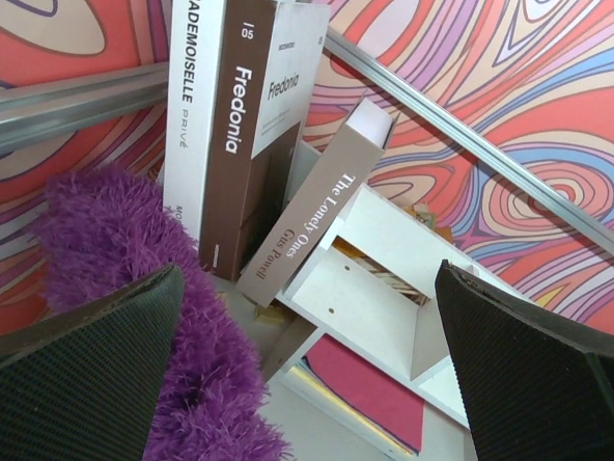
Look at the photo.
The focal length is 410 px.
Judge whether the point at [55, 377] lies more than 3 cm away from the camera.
yes

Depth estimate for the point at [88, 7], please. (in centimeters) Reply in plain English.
Looks like 32.0 cm.

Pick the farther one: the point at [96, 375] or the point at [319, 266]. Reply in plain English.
The point at [319, 266] lies farther out.

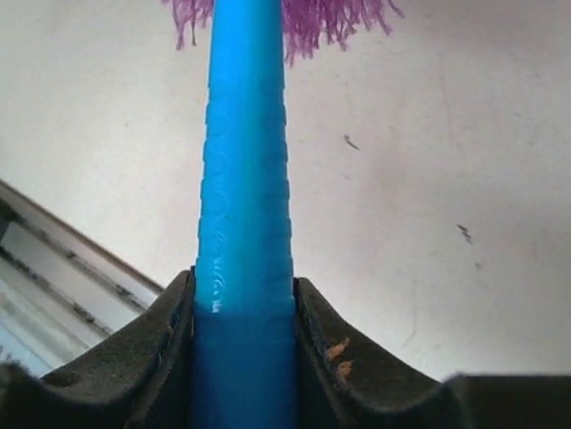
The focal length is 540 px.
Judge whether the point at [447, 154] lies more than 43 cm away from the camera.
no

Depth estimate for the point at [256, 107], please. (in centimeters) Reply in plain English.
Looks like 11.8 cm.

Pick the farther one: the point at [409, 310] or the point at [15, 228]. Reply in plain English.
The point at [15, 228] lies farther out.

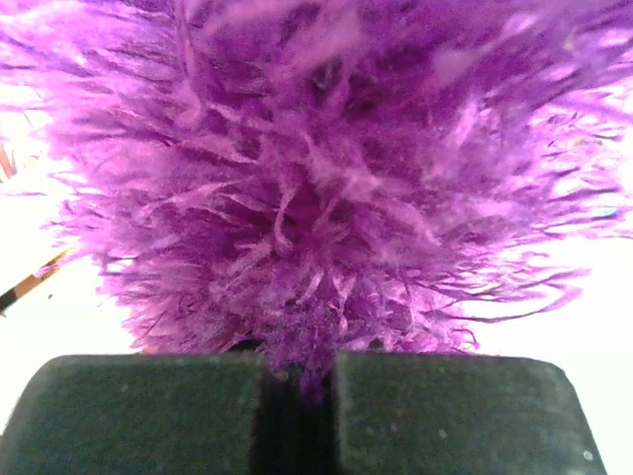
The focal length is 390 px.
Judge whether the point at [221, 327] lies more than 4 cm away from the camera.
yes

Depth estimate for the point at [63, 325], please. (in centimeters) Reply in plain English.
Looks like 39.8 cm.

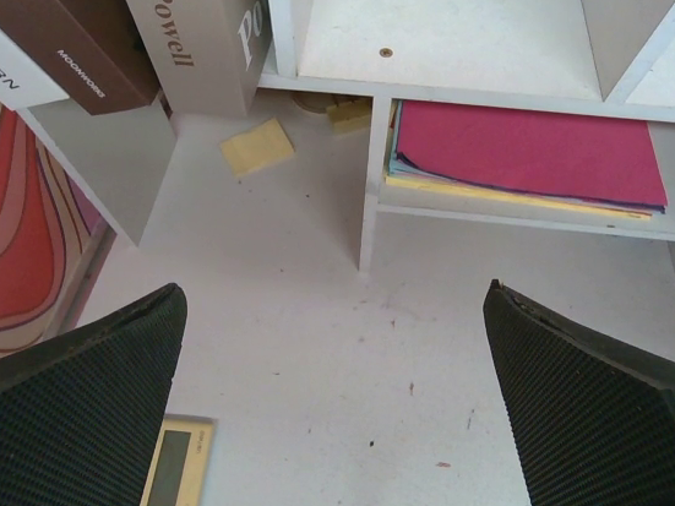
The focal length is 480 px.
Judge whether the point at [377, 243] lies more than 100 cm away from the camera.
no

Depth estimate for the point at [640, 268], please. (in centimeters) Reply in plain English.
Looks like 48.7 cm.

